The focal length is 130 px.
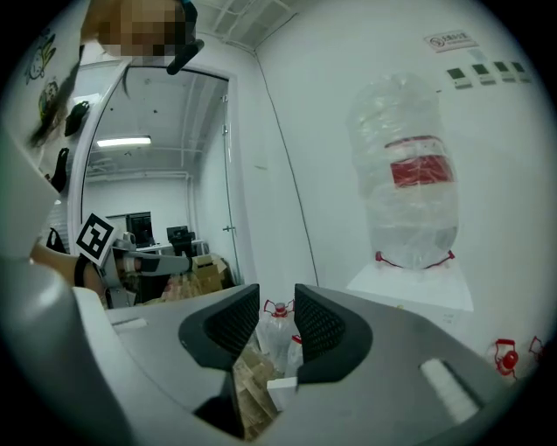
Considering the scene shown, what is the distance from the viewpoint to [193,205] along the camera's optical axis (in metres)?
3.757

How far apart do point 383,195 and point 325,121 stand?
0.503 metres

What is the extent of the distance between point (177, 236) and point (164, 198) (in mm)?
1456

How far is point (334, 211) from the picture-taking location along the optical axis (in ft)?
1.811

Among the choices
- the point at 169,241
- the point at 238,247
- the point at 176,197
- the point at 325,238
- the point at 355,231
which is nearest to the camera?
the point at 355,231

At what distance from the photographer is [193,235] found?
11.847 feet

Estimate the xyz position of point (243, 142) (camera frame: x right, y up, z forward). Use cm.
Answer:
(-23.8, 54.3, 80.3)

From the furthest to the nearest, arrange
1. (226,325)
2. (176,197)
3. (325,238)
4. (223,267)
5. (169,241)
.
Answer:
(176,197) → (169,241) → (223,267) → (325,238) → (226,325)

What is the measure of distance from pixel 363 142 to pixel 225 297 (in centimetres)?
34.8

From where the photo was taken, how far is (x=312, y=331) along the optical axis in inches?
2.98

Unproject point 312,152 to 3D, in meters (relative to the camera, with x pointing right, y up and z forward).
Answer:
(0.166, 0.342, 0.588)

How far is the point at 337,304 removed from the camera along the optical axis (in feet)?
0.224

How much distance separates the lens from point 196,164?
348.3 cm

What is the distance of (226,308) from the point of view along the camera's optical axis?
0.069 m

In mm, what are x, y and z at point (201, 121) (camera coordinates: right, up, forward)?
(-1663, 2191, 2191)

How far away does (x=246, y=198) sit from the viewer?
807 millimetres

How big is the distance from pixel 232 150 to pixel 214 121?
2.022 m

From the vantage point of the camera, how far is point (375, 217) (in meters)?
0.249

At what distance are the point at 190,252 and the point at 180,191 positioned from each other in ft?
6.433

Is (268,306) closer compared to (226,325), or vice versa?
(226,325)

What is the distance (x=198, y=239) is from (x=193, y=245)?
350 millimetres

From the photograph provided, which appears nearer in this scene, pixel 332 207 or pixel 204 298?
pixel 204 298

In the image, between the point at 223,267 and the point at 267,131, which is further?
the point at 223,267
